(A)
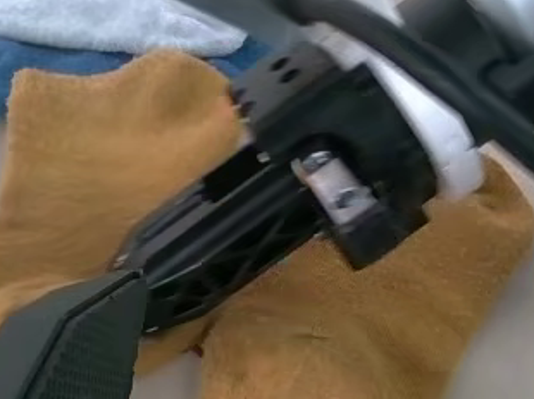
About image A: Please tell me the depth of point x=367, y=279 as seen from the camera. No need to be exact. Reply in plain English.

Its depth is about 0.22 m.

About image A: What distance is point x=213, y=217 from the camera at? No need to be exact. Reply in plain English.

0.18 m.

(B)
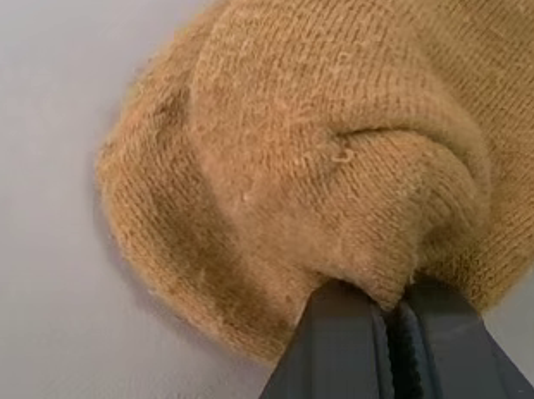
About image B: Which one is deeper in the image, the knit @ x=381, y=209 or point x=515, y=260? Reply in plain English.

The more distant is point x=515, y=260.

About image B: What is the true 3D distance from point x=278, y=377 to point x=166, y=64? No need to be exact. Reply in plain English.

Around 0.07 m, point to point.

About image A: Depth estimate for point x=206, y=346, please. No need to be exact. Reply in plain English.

0.20 m, roughly.

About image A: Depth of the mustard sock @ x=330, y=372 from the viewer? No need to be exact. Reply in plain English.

0.19 m.

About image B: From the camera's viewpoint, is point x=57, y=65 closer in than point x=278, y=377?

No.

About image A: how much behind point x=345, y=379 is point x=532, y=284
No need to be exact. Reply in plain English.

Looks like 0.06 m.

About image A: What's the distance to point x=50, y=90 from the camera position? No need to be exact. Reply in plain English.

Point x=50, y=90 sits about 0.28 m away.

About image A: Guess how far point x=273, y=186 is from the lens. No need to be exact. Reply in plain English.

Roughly 0.18 m from the viewpoint.

